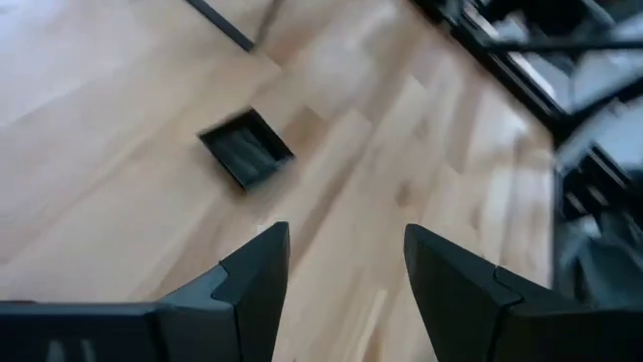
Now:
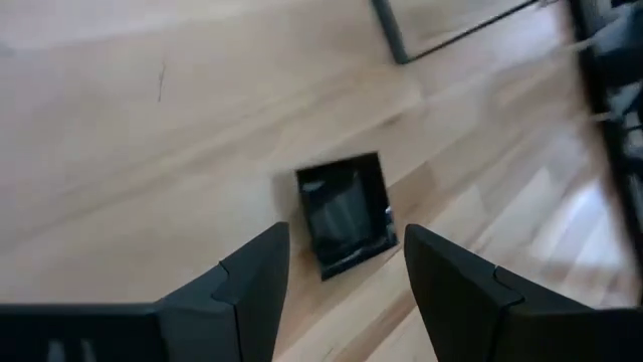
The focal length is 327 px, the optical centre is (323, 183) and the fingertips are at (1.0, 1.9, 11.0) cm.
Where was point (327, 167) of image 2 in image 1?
[222, 129]
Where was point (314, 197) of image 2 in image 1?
[224, 152]
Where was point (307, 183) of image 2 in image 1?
[214, 143]
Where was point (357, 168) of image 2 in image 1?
[244, 125]
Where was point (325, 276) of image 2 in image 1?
[251, 193]
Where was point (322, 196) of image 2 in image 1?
[229, 150]
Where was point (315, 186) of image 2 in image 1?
[221, 144]
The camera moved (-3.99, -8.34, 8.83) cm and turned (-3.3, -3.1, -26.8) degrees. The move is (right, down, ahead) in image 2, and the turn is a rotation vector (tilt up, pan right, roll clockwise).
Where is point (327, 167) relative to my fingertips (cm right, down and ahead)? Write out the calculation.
In image 1: (222, 129)
Lens distortion: small
Corrected for the turn = (222, 129) rotated by (3.3, 3.1, 26.8) degrees = (278, 75)
Disparity in y = 75 - 167 = -92 px
Pixels from centre = 75 - 183 = -108 px
Depth = (focal length * move down - pixels from centre * move ahead) / disparity = (327 * (-8.34) - (-108) * 8.83) / (-92) = (-2727.18 - (-953.64)) / (-92) = -1773.54 / (-92) = 19.3 cm
Right of the camera = (x - centre x) * depth / focal length = (327 - 323) * 19.3 / 327 = 0.2 cm
Down from the camera = (y - centre y) * depth / focal length = (167 - 183) * 19.3 / 327 = -0.9 cm
From the fingertips = (right, down, depth) - fingertips = (0.2, -0.9, 19.3) - (1.0, 1.9, 11.0) = (-0.8, -2.8, 8.3) cm
Would closing now pinch that exact spot? no
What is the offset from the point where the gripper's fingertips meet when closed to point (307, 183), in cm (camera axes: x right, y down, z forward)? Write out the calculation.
In image 1: (214, 143)
Lens distortion: small
Corrected for the turn = (214, 143) rotated by (3.3, 3.1, 26.8) degrees = (265, 84)
Disparity in y = 84 - 183 = -99 px
Pixels from centre = 84 - 183 = -99 px
Depth = (focal length * move down - pixels from centre * move ahead) / disparity = (327 * (-8.34) - (-99) * 8.83) / (-99) = (-2727.18 - (-874.17)) / (-99) = -1853.01 / (-99) = 18.7 cm
Right of the camera = (x - centre x) * depth / focal length = (307 - 323) * 18.7 / 327 = -0.9 cm
Down from the camera = (y - centre y) * depth / focal length = (183 - 183) * 18.7 / 327 = 0.0 cm
From the fingertips = (right, down, depth) - fingertips = (-0.9, 0.0, 18.7) - (1.0, 1.9, 11.0) = (-1.9, -1.9, 7.7) cm
Would closing now pinch that exact spot? no
